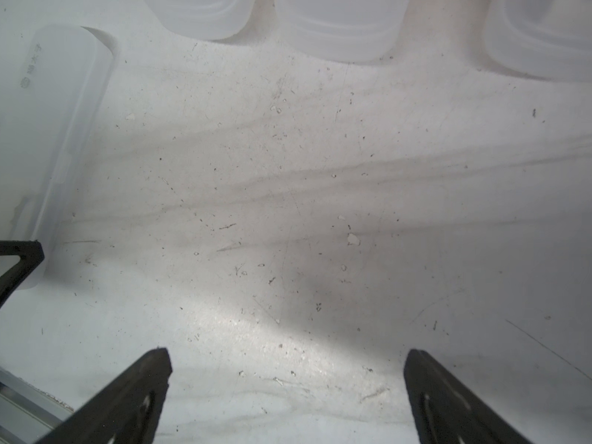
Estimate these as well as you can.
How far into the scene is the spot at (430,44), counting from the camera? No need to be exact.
Approximately 0.17 m.
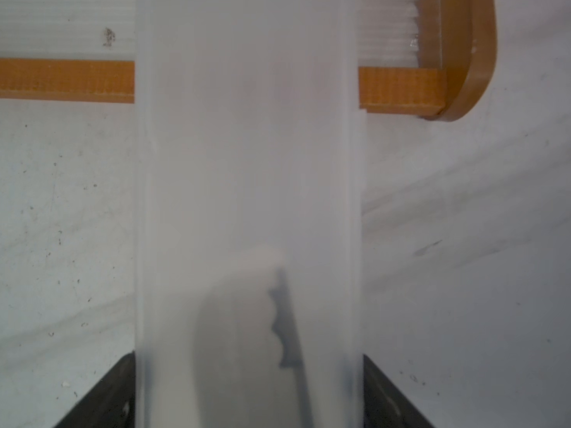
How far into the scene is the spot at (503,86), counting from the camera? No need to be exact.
Approximately 0.18 m.
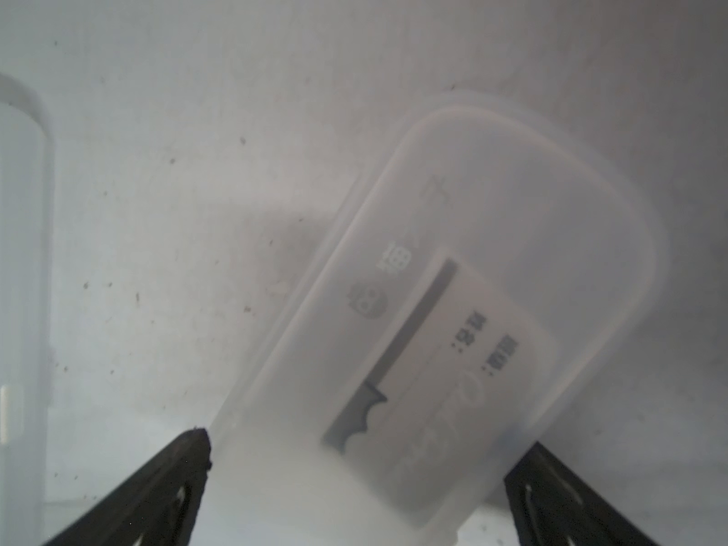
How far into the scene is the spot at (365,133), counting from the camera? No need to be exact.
Approximately 0.09 m.
